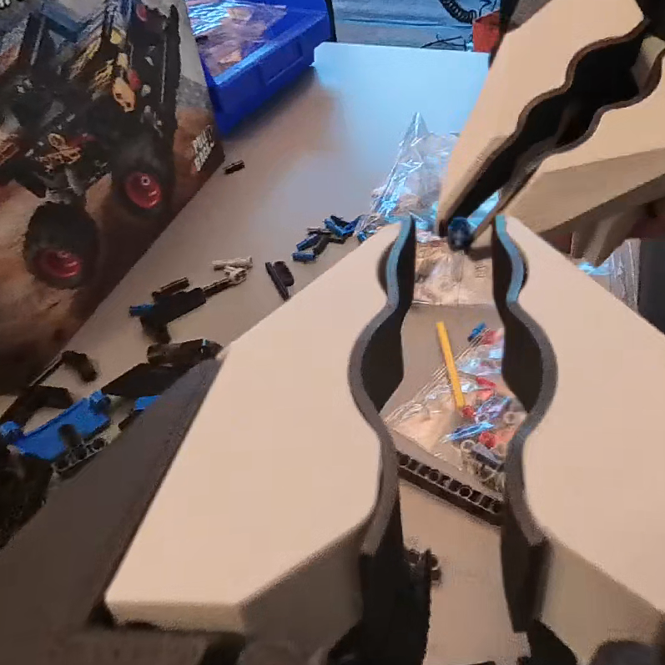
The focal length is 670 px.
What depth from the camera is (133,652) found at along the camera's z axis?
0.07 meters

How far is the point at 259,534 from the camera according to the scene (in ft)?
0.24

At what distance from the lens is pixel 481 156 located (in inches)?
6.03

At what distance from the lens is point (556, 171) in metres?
0.15

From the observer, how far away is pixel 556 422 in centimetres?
8.1

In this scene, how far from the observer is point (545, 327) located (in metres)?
0.10

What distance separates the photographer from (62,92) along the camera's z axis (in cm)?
38.5

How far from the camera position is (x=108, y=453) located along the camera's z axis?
0.09 m
